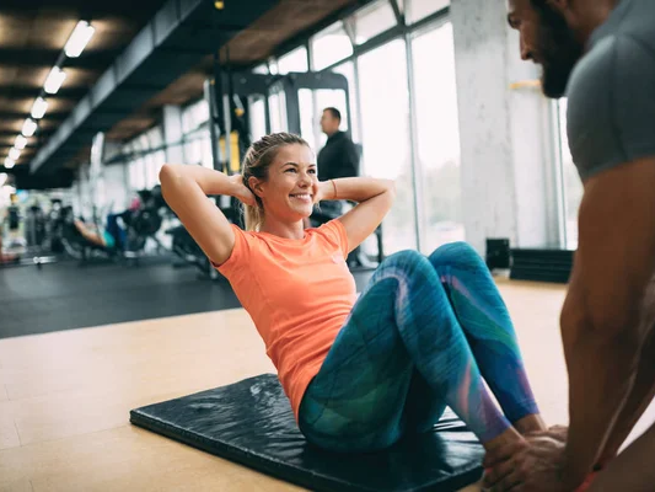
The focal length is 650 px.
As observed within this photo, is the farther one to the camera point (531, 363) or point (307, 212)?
point (531, 363)

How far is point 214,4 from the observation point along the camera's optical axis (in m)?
6.16

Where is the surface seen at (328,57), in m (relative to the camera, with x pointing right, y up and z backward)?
(0.02, 2.41, -8.30)

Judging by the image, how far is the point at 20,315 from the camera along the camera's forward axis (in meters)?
5.16

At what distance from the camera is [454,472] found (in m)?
1.37

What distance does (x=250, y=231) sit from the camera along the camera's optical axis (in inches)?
69.6

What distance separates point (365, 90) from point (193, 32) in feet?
7.29

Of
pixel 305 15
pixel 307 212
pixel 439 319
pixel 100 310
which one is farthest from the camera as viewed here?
pixel 305 15

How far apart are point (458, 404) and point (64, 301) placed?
534 cm

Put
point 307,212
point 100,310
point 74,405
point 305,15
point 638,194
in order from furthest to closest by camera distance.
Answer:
point 305,15, point 100,310, point 74,405, point 307,212, point 638,194

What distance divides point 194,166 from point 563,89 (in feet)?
3.19

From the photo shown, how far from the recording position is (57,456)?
184cm

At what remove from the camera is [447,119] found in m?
6.58

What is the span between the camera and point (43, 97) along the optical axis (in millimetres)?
12412

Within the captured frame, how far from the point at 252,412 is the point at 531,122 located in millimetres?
4379

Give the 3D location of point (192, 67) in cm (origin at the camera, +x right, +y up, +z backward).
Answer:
(-189, 250, -916)

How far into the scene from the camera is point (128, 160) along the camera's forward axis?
1803cm

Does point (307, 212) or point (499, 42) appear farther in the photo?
point (499, 42)

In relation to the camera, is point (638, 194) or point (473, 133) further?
point (473, 133)

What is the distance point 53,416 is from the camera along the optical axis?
227 cm

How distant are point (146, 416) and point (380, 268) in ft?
3.54

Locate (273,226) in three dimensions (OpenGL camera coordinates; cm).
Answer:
(-15, 5, -177)

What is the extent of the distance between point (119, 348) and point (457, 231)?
13.8 ft
